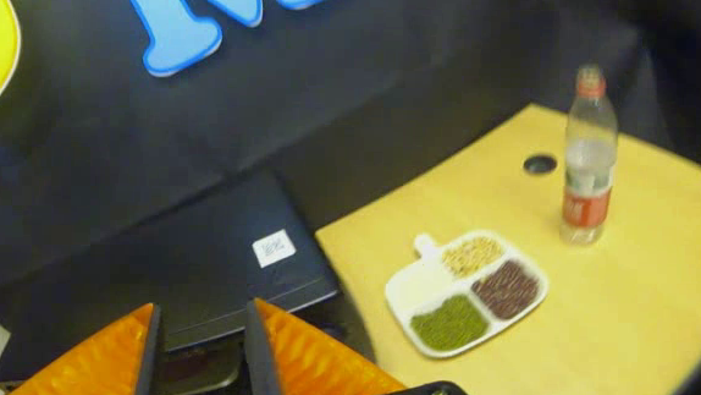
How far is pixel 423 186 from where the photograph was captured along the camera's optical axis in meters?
0.657

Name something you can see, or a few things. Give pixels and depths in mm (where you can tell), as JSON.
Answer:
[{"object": "divided dish", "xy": [465, 291], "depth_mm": 432}, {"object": "bottle", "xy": [589, 160]}]

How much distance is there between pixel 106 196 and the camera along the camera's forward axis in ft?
1.520

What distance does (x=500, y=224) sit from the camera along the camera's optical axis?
20.61 inches

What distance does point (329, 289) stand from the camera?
0.270 m

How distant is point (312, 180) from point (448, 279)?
0.866ft

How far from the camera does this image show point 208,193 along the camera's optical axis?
528 millimetres

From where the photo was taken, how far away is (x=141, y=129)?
1.469 feet

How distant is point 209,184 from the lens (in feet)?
1.712

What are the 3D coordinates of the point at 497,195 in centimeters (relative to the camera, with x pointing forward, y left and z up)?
(57.4, -23.1, -0.3)

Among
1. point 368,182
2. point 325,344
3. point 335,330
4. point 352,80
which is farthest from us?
point 368,182

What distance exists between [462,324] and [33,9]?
669mm

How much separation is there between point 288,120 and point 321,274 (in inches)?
12.34

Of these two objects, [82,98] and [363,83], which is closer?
[82,98]

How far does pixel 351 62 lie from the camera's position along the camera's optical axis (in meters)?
0.530

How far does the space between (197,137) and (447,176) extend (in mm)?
412

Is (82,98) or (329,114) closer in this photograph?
(82,98)

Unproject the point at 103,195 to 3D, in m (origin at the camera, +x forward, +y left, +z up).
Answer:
(0.460, 0.336, -0.004)
